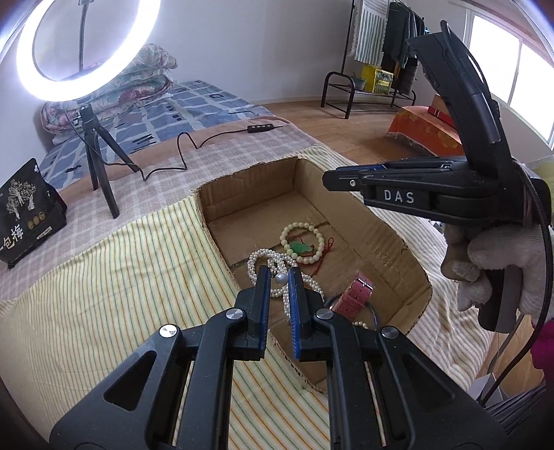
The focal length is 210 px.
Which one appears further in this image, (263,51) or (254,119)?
(263,51)

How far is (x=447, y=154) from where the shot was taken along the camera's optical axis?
1081 millimetres

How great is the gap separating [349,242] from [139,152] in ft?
1.648

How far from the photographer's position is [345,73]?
173.6cm

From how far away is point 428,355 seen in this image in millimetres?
170

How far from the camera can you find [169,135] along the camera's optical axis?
52.7cm

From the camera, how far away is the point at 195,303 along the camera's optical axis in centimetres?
20.9

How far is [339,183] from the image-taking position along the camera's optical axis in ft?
0.570

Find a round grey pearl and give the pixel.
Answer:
[281, 278]

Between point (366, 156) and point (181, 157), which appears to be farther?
point (366, 156)

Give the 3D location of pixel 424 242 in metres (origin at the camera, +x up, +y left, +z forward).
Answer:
(-0.040, -0.247, 0.296)

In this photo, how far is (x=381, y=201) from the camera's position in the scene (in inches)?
4.00

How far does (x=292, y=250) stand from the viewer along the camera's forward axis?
0.261 meters

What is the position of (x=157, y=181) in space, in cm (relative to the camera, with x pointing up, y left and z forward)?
(6.9, 22.7, 35.2)

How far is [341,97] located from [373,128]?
73.6 cm

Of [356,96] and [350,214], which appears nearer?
[350,214]

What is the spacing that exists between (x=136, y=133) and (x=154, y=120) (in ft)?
0.362

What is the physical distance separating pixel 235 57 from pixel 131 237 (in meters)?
1.602
